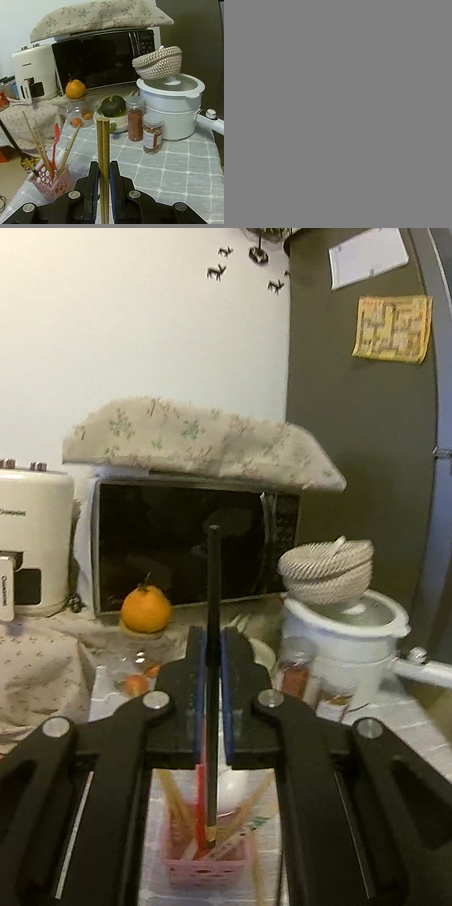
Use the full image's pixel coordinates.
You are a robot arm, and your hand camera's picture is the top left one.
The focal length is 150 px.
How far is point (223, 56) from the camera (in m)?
0.368
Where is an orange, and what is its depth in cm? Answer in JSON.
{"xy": [75, 88], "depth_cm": 54.4}
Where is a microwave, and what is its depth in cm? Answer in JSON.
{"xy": [103, 59], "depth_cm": 59.1}
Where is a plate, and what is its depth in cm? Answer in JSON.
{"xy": [120, 128], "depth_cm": 53.1}
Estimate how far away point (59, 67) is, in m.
0.585
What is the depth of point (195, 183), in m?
0.323
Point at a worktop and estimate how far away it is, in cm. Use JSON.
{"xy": [164, 170], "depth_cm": 38.6}
